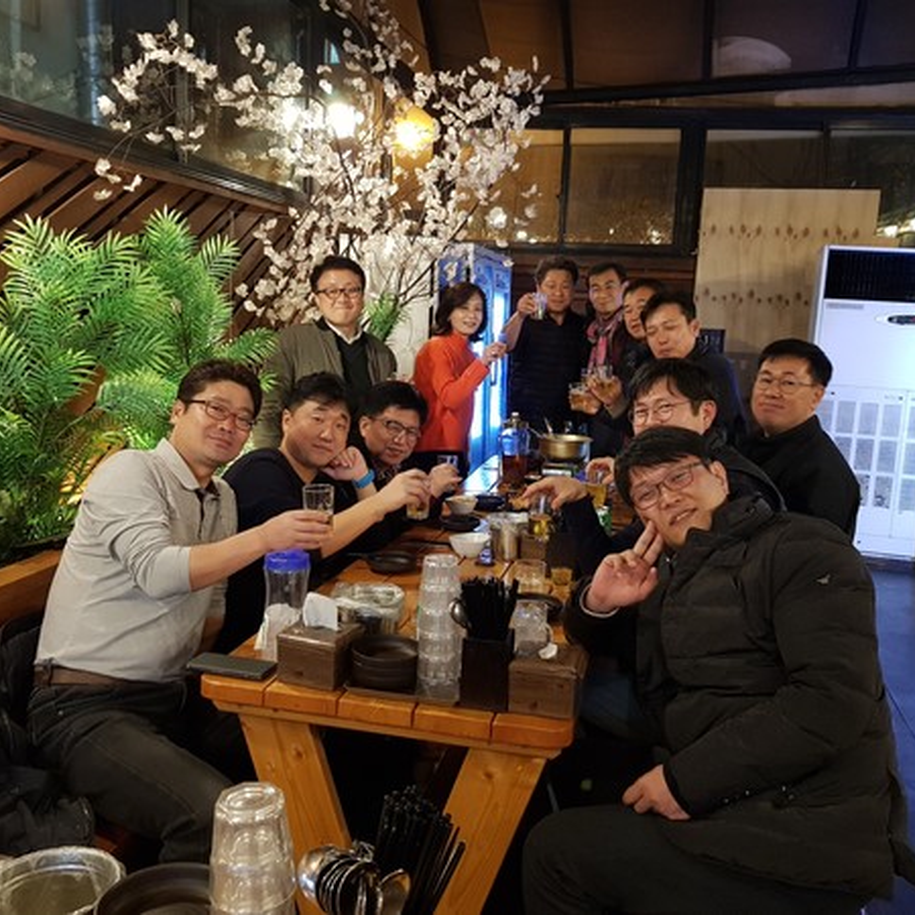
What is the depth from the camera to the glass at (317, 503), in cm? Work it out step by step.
Edge pixels: (328, 483), (328, 523)
Actual size across the view ≈ 8.1 cm
Apparent size = 523 - 483 = 40 px
Focal length ≈ 920 px
Depth = focal length × actual size / apparent size = 920 × 8.1 / 40 = 186.3 cm
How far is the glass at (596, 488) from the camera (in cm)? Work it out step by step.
Edge pixels: (598, 470), (599, 508)
Actual size across the view ≈ 11.1 cm
Apparent size = √((599 - 598)² + (508 - 470)²) = 38 px
Depth = focal length × actual size / apparent size = 920 × 11.1 / 38 = 268.7 cm
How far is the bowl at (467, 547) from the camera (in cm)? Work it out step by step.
Edge pixels: (448, 539), (489, 539)
Actual size across the view ≈ 11.7 cm
Apparent size = 489 - 448 = 41 px
Depth = focal length × actual size / apparent size = 920 × 11.7 / 41 = 262.5 cm
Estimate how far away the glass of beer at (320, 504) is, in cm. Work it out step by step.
Edge pixels: (328, 483), (328, 523)
Actual size across the view ≈ 8.1 cm
Apparent size = 523 - 483 = 40 px
Depth = focal length × actual size / apparent size = 920 × 8.1 / 40 = 186.3 cm
